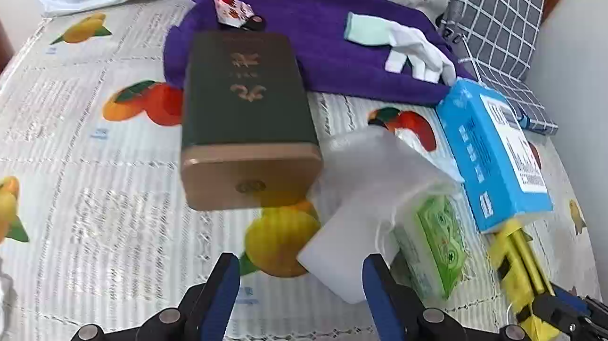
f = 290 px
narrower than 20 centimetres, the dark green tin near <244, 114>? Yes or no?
yes
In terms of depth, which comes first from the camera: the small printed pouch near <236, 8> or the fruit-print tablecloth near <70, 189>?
the fruit-print tablecloth
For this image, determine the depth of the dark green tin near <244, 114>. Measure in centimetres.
15.8 centimetres
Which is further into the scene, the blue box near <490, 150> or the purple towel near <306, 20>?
the purple towel
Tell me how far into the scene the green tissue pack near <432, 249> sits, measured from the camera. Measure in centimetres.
16.9 centimetres
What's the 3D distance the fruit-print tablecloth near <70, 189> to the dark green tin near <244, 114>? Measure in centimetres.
14.8 centimetres
